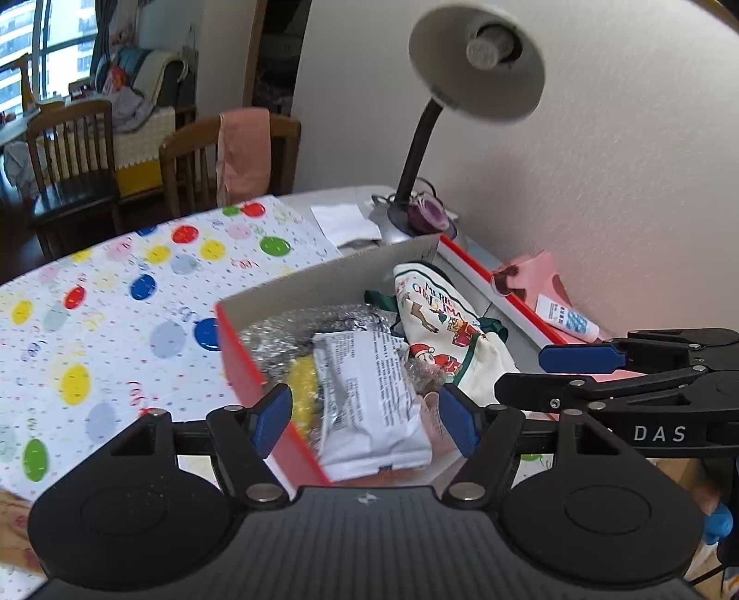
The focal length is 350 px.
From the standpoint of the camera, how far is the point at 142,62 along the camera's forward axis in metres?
1.569

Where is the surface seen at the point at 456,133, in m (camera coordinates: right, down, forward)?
(0.178, -0.342, 0.604)

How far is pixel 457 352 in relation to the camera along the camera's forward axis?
0.280m

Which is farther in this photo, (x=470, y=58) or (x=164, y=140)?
(x=164, y=140)

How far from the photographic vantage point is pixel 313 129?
89.7 cm

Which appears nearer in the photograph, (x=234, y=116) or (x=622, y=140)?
(x=622, y=140)

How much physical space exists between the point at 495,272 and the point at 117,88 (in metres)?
2.935

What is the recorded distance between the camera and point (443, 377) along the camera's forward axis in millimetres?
266

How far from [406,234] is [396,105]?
365 millimetres

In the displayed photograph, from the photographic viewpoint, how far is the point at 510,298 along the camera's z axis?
0.347 metres

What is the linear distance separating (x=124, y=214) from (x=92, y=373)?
1.625 meters

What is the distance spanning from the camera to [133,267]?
39.0 cm

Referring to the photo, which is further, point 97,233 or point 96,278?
point 97,233

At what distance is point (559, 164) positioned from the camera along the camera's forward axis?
0.485 metres

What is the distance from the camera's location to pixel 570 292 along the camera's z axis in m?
0.559

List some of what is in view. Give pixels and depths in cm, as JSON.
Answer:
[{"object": "white plastic packet", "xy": [365, 388], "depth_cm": 22.4}, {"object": "Christmas-print cloth bag", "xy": [444, 323], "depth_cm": 27.8}, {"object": "red-sided cardboard box", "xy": [324, 277], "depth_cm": 32.2}, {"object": "desk lamp", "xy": [476, 60], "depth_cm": 27.0}, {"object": "dotted tablecloth", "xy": [116, 300], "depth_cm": 34.8}]

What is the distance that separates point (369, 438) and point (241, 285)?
0.282 metres

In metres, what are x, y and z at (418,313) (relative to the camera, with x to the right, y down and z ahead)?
(0.043, 0.006, 0.284)
